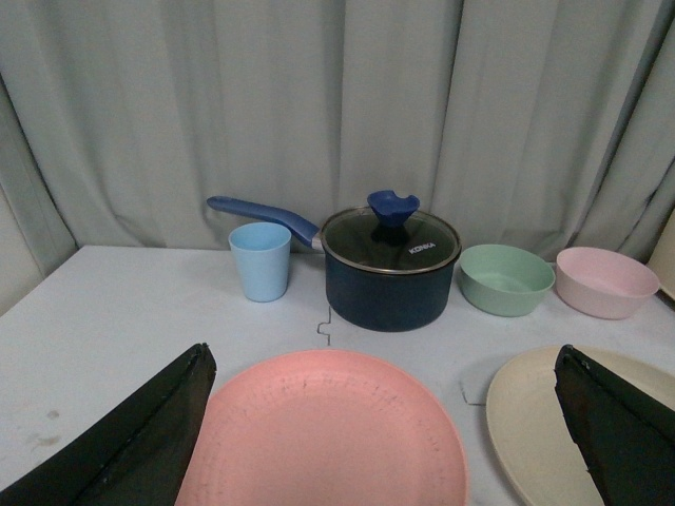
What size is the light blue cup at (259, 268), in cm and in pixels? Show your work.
True size ≈ 10.3 cm
Edge pixels: (259, 222), (259, 300)
Apparent size = 300 - 222 = 78 px
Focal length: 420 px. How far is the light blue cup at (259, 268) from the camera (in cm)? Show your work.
Depth = focal length * true size / apparent size = 420 * 10.3 / 78 = 55.5 cm
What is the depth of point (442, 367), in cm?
45.7
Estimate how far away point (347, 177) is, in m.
0.56
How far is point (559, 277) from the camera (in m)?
0.56
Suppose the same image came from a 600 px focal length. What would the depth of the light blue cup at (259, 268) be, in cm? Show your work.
Depth = focal length * true size / apparent size = 600 * 10.3 / 78 = 79.2 cm
